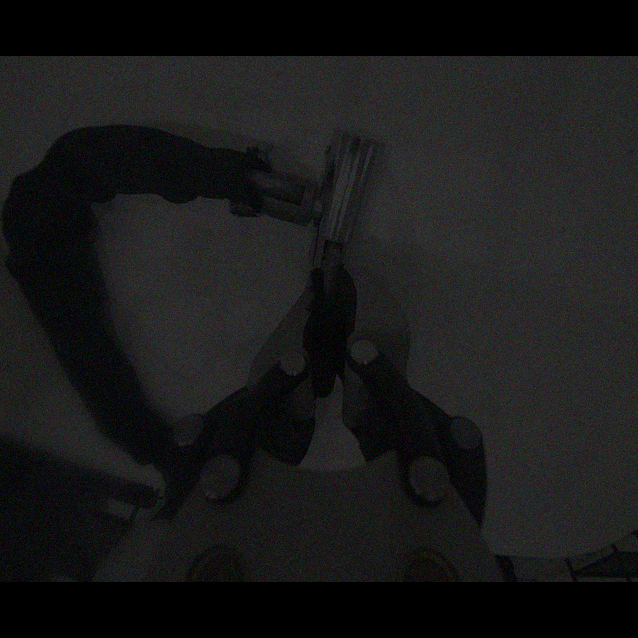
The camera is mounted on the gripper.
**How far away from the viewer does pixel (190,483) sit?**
approximately 6.6 cm

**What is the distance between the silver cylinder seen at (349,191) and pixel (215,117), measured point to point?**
approximately 5.5 cm

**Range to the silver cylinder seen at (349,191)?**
approximately 8.6 cm

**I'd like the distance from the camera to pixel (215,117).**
approximately 9.0 cm

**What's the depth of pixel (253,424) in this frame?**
approximately 7.3 cm

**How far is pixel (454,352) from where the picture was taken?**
approximately 13.4 cm

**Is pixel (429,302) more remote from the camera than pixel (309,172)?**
yes

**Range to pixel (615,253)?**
approximately 9.6 cm

